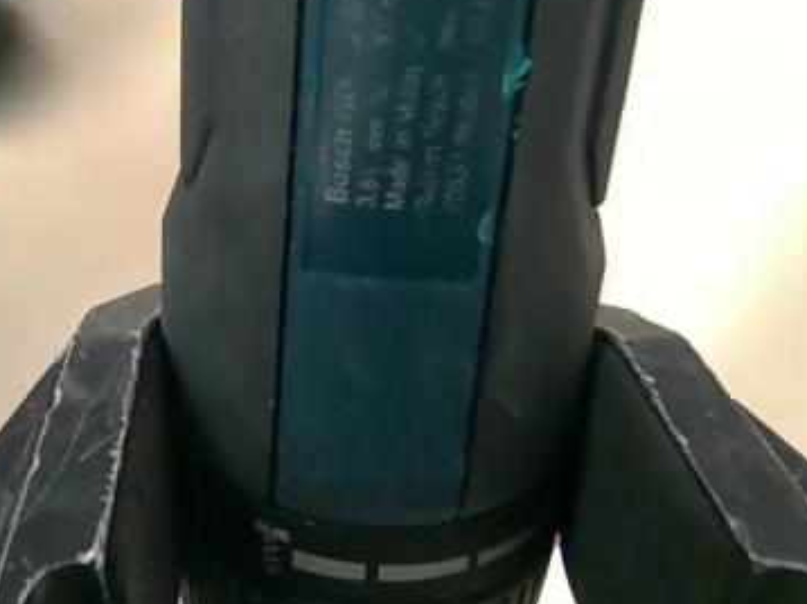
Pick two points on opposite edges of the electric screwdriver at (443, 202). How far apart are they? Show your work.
True span ~ 3.3 cm
Endpoints: (175, 190), (596, 209)
Span in pixels = sqrt((596 - 175)**2 + (209 - 190)**2) = 421 px
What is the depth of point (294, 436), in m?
0.069
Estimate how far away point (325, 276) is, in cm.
6.5
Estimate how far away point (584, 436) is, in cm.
7.8
